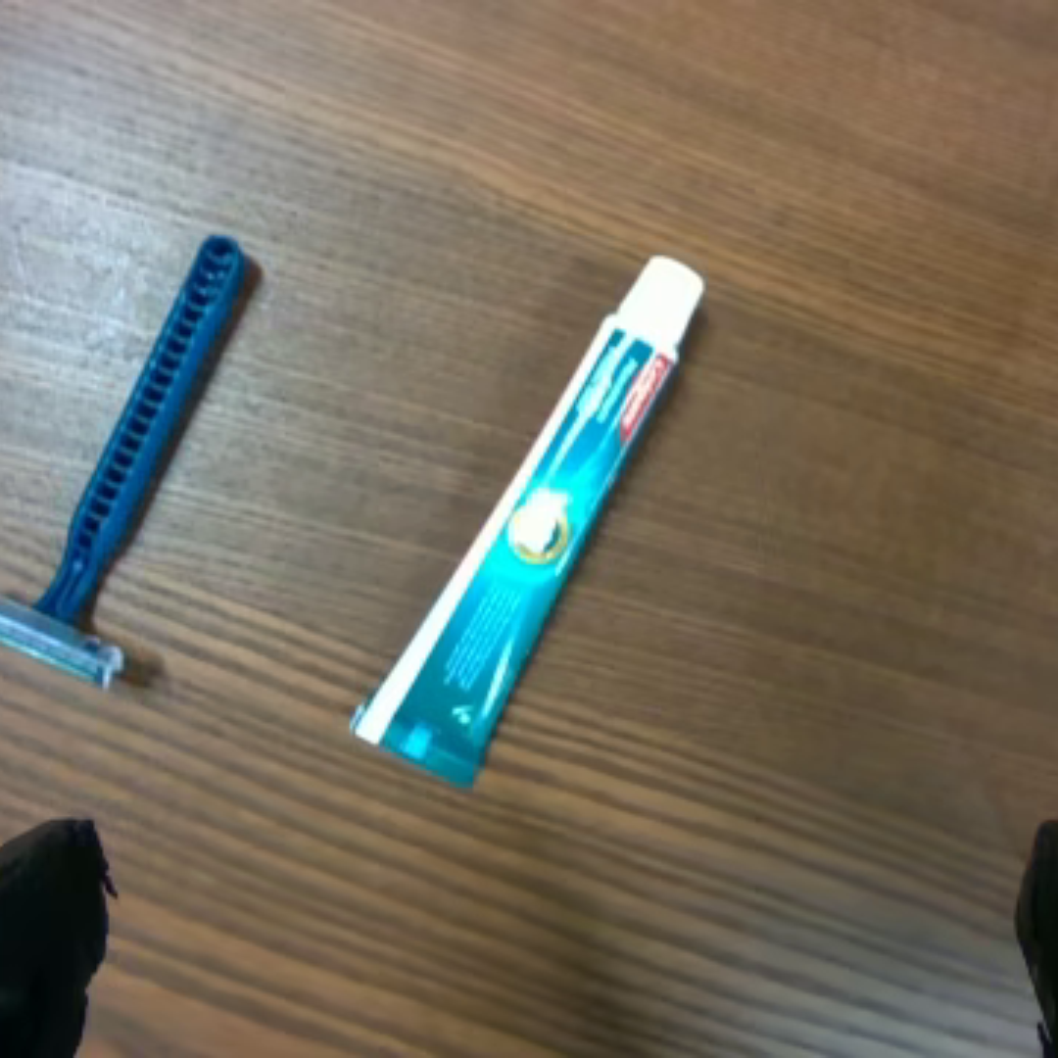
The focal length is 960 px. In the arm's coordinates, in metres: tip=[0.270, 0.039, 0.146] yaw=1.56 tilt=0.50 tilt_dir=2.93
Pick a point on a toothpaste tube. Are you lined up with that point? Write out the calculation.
Toothpaste tube: at (427, 718)
Where the gripper would land: (499, 680)
Gap right in the picture ≈ -0.019 m
Gap up in the picture ≈ -0.010 m
Picture right, in the arm's axes = (cos(yaw), sin(yaw)) = (cos(1.56), sin(1.56)) = (0.011, 1.000)
Picture up, in the arm's axes = (-sin(yaw), cos(yaw)) = (-1.000, 0.011)
Move = gap right · picture right + gap up · picture up = -0.019 · (0.011, 1.000) + (-0.010) · (-1.000, 0.011) = (0.010, -0.019) m
Goal = tip + move = (0.270, 0.039) + (0.010, -0.019) = (0.280, 0.020) m
Length of the move = √(0.010² + (-0.019)²) = 0.021 m
Lined up (within 0.02 m)? 0.021 ≥ 0.02, so no
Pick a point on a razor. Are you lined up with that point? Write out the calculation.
Razor: at (33, 630)
Where the gripper would land: (499, 680)
Gap right in the picture ≈ -0.111 m
Gap up in the picture ≈ 0.013 m
Picture right, in the arm's axes = (cos(yaw), sin(yaw)) = (cos(1.56), sin(1.56)) = (0.011, 1.000)
Picture up, in the arm's axes = (-sin(yaw), cos(yaw)) = (-1.000, 0.011)
Move = gap right · picture right + gap up · picture up = -0.111 · (0.011, 1.000) + 0.013 · (-1.000, 0.011) = (-0.014, -0.111) m
Goal = tip + move = (0.270, 0.039) + (-0.014, -0.111) = (0.256, -0.072) m
Length of the move = √((-0.014)² + (-0.111)²) = 0.112 m
Lined up (within 0.02 m)? 0.112 ≥ 0.02, so no
